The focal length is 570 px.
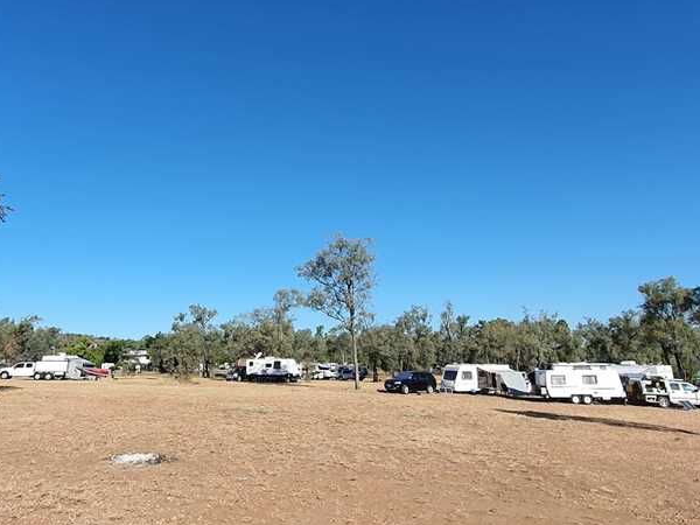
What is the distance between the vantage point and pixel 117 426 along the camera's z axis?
2028 cm

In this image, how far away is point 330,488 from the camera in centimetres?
1154

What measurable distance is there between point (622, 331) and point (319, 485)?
76482 mm

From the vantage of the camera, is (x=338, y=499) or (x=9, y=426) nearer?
(x=338, y=499)

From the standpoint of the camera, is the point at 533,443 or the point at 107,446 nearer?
the point at 107,446

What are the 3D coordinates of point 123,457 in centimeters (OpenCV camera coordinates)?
(-565, 483, 1390)

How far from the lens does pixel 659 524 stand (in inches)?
391

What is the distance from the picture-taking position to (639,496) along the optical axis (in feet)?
39.0

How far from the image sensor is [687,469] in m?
15.3

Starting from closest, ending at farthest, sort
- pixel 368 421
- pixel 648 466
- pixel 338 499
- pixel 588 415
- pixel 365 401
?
pixel 338 499, pixel 648 466, pixel 368 421, pixel 588 415, pixel 365 401

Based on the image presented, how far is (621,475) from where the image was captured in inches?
552

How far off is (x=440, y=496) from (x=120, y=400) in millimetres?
27082

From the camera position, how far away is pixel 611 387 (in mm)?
41071

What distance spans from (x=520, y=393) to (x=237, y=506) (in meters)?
38.4

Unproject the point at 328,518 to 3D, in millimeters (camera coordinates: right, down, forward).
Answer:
(-387, 4062, 9366)

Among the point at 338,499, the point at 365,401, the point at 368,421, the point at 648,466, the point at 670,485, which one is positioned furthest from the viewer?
the point at 365,401

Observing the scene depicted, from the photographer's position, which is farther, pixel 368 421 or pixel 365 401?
pixel 365 401

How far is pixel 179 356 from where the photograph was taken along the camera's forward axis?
73.1 m

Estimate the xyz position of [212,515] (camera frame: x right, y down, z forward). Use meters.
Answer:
(-2.24, 4.05, 9.26)

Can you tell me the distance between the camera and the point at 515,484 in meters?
12.5

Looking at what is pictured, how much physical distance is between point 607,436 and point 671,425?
7.68 meters

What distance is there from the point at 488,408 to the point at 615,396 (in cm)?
1303

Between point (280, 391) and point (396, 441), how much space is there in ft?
103
